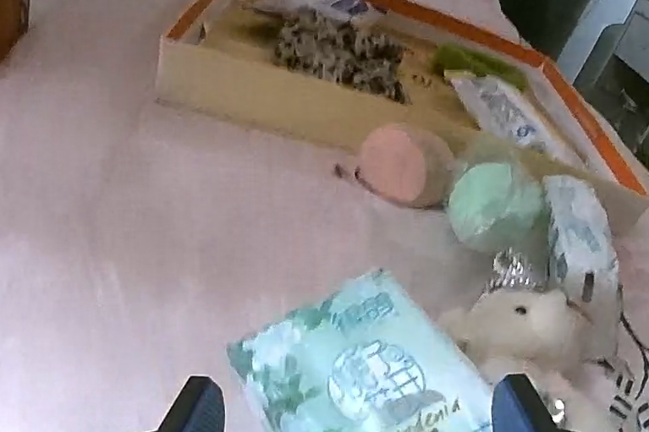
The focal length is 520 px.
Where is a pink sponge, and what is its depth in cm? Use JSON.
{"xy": [402, 164], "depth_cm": 23.0}
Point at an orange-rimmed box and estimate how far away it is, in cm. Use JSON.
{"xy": [219, 68], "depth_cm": 22.8}
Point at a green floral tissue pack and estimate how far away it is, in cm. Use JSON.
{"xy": [374, 407], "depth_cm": 12.0}
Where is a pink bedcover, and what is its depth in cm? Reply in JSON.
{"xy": [78, 251], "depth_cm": 15.9}
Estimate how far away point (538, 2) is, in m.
2.243
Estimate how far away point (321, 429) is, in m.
0.119
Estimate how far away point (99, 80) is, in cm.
23.6
